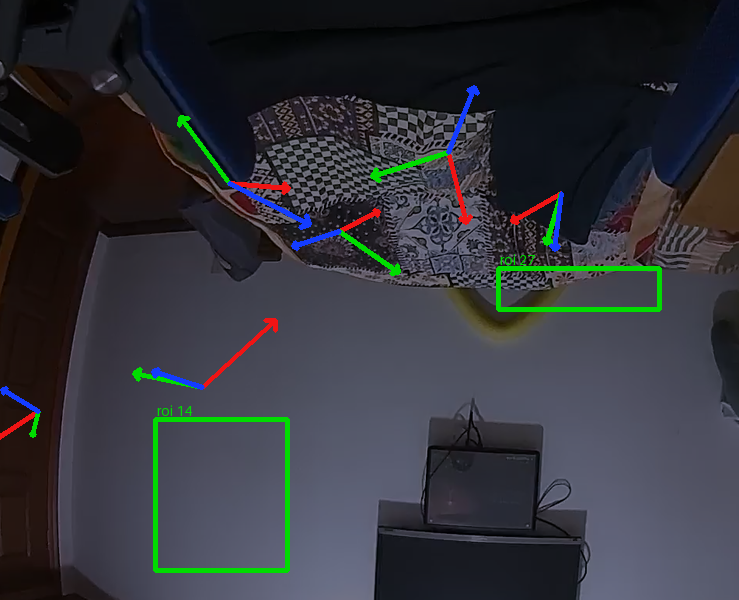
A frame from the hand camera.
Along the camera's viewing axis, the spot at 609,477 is 57.8 in out.
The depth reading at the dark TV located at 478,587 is 55.5 in.
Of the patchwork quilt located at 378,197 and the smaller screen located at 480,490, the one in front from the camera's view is the patchwork quilt.
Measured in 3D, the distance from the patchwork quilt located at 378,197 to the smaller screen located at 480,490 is 43.2 in.
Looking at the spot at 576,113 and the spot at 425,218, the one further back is the spot at 425,218.
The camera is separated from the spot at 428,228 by 37.8 in.
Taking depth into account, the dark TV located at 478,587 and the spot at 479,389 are 28.7 in apart.
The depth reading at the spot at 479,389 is 66.6 in.
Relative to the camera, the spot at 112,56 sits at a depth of 3.1 in.
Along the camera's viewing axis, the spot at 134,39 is 3.1 in out.
